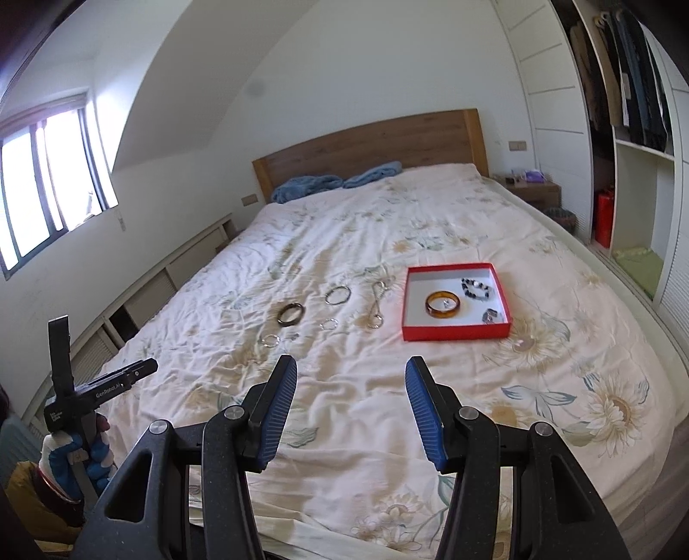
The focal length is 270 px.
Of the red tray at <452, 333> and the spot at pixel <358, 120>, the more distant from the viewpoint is the spot at pixel <358, 120>.
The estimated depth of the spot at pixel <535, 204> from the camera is 1.48 m.
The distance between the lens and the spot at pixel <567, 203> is 1.33 m.
